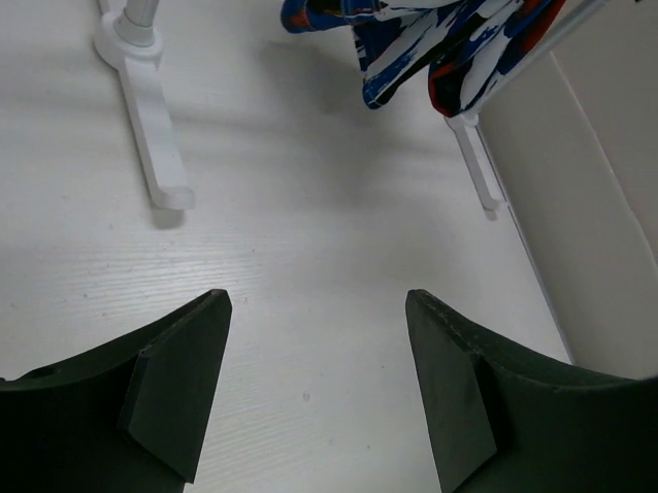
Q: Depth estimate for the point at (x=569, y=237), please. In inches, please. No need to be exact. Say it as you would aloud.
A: Twenty-seven inches
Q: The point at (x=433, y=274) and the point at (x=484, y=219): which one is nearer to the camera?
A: The point at (x=433, y=274)
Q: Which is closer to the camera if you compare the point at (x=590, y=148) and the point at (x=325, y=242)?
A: The point at (x=325, y=242)
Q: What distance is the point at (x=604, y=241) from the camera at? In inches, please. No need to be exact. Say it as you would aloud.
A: Twenty-five inches
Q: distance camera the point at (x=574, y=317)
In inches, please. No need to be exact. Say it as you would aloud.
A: Twenty-six inches
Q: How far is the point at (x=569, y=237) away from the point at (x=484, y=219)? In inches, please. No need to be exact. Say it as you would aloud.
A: Seven inches
